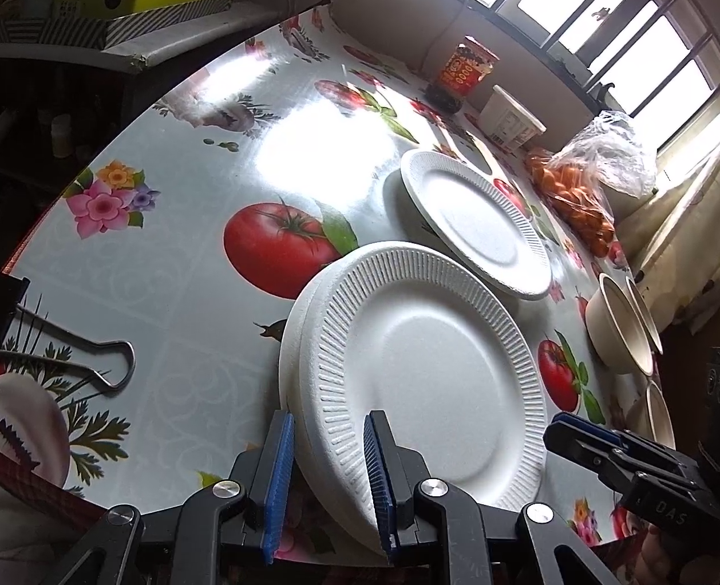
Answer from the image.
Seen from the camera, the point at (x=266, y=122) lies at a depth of 25 cm.
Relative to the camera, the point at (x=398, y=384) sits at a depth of 16 cm.
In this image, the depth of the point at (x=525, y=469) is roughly 16 cm.
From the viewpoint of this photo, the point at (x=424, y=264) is 20 cm away.
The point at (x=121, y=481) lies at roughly 9 cm from the camera.
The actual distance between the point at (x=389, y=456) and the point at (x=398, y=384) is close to 7 cm.
